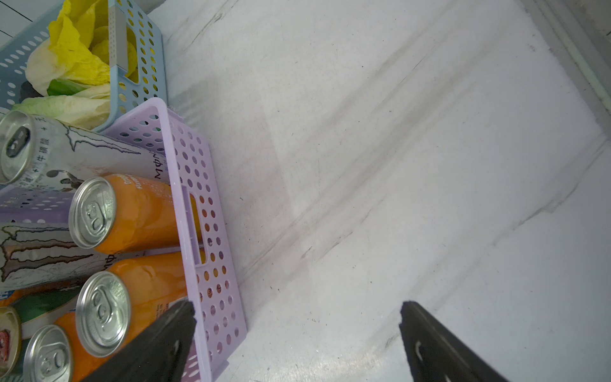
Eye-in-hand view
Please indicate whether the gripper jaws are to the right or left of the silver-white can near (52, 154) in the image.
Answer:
Right
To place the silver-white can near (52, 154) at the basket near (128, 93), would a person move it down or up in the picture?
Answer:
Up
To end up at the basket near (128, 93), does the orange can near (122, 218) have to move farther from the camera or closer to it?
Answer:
Farther
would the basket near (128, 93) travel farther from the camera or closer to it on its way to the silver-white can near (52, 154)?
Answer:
Closer
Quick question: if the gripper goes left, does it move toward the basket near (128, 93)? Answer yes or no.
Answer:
Yes
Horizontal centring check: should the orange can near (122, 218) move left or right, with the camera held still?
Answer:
Right
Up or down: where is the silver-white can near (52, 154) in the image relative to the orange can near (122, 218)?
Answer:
Up
